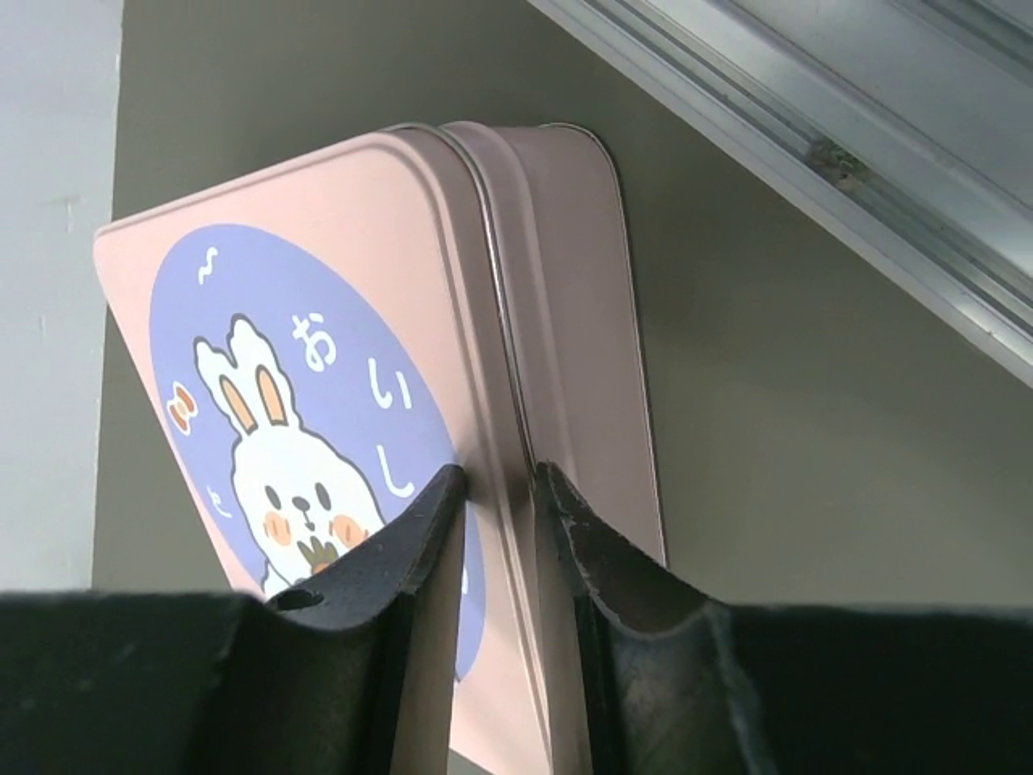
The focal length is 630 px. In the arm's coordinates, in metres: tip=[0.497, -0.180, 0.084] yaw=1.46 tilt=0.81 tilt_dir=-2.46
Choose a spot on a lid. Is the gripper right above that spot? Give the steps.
Lid: pixel (289, 323)
Going straight down, the gripper lands at: (500, 478)
Gap right in the image ≈ -0.062 m
Gap up in the image ≈ 0.030 m
Image right, in the arm's axes = (cos(yaw), sin(yaw)) = (cos(1.46), sin(1.46)) = (0.111, 0.994)
Image up, in the arm's axes = (-sin(yaw), cos(yaw)) = (-0.994, 0.111)
Move = gap right × image right + gap up × image up = -0.062 × (0.111, 0.994) + 0.030 × (-0.994, 0.111) = (-0.037, -0.058) m
Goal = tip + move = (0.497, -0.180) + (-0.037, -0.058) = (0.460, -0.238) m
Distance to move = √((-0.037)² + (-0.058)²) = 0.069 m
Lined up (within 0.02 m)? 0.069 ≥ 0.02, so no
